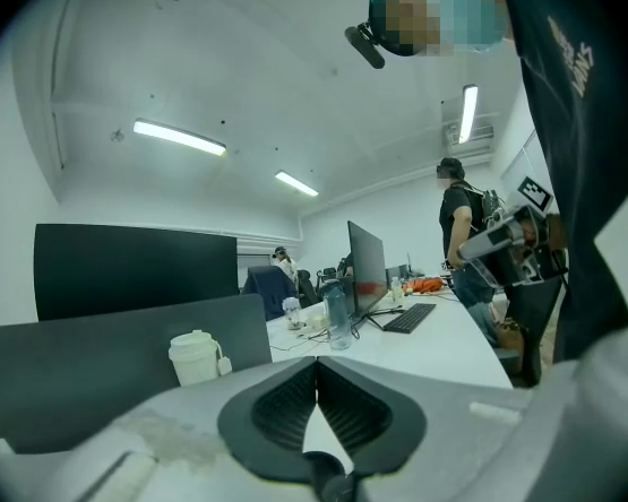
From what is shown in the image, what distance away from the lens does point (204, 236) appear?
0.501 meters

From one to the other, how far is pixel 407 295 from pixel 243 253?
133.83 inches

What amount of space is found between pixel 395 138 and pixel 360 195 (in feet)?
4.591

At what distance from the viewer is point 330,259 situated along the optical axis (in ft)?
13.530

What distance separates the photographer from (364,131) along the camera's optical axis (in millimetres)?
2752

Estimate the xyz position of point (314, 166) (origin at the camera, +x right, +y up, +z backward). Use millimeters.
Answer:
(3, 1822, -3537)

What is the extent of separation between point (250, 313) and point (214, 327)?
0.334ft

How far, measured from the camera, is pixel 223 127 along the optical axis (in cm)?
217.4

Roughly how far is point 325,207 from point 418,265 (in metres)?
2.545

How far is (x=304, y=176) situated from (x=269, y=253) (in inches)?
78.72

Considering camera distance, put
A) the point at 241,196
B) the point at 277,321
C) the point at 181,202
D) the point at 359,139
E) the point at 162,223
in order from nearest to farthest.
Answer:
1. the point at 277,321
2. the point at 162,223
3. the point at 181,202
4. the point at 359,139
5. the point at 241,196

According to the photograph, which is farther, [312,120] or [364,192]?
[364,192]

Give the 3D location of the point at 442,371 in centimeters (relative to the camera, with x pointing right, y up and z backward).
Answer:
(32.1, -28.7, -29.8)

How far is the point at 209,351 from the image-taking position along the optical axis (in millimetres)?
241

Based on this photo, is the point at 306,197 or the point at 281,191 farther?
the point at 306,197

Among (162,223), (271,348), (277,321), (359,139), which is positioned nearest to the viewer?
(271,348)

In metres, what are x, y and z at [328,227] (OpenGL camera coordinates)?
(0.367, 0.581, -4.247)

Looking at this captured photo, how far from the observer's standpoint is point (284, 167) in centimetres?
339.3

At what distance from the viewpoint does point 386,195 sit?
138.06 inches

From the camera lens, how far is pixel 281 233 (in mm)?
4266

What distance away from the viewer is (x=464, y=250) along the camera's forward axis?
21.0cm

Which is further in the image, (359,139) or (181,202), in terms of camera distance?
(359,139)

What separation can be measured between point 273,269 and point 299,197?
3.533 meters
